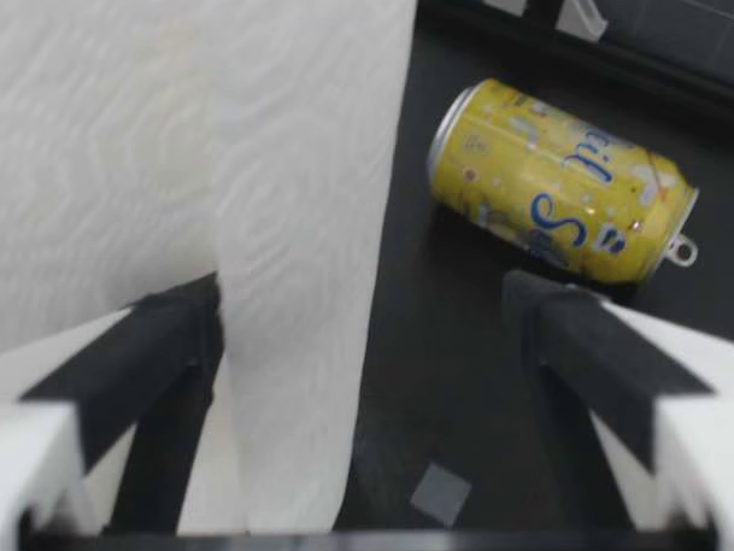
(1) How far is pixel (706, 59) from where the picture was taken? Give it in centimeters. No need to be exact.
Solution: Close to 53 centimeters.
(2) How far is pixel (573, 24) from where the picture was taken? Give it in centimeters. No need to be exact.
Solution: Close to 55 centimeters.
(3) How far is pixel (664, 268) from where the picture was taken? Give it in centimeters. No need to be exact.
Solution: Close to 41 centimeters.
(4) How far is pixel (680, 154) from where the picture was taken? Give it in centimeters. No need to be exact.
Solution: Close to 48 centimeters.
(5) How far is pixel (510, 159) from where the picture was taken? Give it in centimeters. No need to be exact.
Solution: Close to 37 centimeters.
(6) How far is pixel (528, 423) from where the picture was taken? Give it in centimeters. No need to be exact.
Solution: Close to 34 centimeters.
